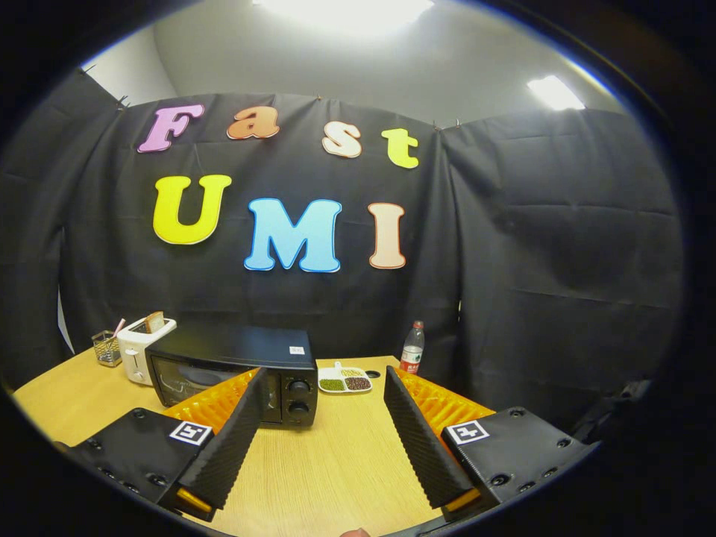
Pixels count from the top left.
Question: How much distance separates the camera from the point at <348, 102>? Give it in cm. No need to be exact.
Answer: 100 cm

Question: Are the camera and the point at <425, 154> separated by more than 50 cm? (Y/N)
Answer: Y

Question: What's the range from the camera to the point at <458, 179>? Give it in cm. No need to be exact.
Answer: 100 cm

